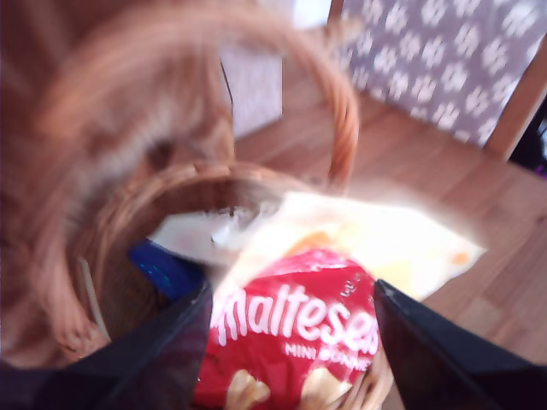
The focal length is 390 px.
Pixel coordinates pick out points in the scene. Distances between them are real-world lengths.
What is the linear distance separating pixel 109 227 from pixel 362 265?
17.3cm

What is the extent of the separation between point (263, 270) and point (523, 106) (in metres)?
0.423

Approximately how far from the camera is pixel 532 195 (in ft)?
1.475

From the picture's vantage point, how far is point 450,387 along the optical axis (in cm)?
8.4

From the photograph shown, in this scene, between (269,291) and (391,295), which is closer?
(391,295)

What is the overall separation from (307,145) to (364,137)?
0.264 ft

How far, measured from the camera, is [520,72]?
44.4 cm

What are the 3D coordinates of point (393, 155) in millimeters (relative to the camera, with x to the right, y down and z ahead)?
(148, -71, 504)

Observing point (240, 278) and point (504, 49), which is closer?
point (240, 278)

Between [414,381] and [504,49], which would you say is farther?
[504,49]

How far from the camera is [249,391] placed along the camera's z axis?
0.190m

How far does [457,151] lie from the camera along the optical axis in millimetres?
506

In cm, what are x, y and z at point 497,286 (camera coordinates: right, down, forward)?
(20.6, 7.3, 36.9)

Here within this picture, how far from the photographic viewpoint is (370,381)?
0.195 m

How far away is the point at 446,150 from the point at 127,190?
0.402 m

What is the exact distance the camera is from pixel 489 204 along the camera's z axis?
441 mm

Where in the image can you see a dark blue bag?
[166, 268]

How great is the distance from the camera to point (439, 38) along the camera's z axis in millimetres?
496
